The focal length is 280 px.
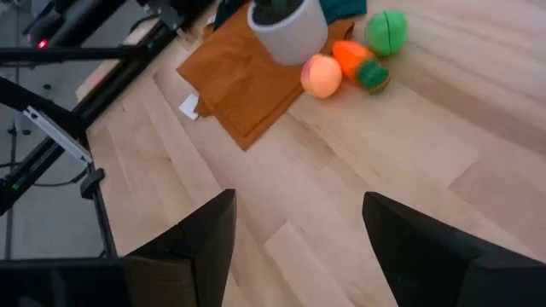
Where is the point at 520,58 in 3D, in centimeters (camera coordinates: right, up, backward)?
(25.2, 9.8, -27.5)

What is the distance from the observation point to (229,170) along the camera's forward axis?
1.264 feet

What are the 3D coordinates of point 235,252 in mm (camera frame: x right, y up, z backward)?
(-42, -117, -332)

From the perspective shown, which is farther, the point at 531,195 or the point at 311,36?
the point at 311,36

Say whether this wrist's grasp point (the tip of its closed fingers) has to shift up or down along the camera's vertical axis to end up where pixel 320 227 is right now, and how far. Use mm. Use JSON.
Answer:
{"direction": "down", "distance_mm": 59}

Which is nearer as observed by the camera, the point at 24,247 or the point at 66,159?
the point at 66,159

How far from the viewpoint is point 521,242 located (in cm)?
22.0

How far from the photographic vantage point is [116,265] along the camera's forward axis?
34 mm

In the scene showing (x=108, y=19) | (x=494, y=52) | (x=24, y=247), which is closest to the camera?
(x=494, y=52)

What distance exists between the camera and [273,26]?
35.0 cm

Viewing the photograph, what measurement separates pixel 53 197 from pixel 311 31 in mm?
2701

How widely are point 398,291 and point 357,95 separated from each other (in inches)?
11.39

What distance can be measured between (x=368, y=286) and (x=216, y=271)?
0.23 meters

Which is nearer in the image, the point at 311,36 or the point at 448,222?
the point at 448,222

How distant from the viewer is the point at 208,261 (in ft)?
0.23

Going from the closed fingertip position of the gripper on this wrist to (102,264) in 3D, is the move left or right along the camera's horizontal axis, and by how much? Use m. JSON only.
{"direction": "left", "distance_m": 0.032}

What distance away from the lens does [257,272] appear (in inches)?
12.20

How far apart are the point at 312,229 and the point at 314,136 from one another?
4.54 inches

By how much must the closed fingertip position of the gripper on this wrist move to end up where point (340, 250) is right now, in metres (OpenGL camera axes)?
(0.061, -0.078, -0.171)

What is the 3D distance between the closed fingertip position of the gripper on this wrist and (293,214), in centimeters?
21.5

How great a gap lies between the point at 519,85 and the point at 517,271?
0.31m

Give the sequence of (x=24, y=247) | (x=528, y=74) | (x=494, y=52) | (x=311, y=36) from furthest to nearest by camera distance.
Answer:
(x=24, y=247), (x=311, y=36), (x=494, y=52), (x=528, y=74)

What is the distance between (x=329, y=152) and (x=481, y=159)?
0.481 feet

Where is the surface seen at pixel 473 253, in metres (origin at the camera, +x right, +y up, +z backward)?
(0.045, -0.022, -0.061)

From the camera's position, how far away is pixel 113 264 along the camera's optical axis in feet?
0.11

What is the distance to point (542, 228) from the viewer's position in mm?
219

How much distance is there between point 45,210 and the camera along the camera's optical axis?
7.346 feet
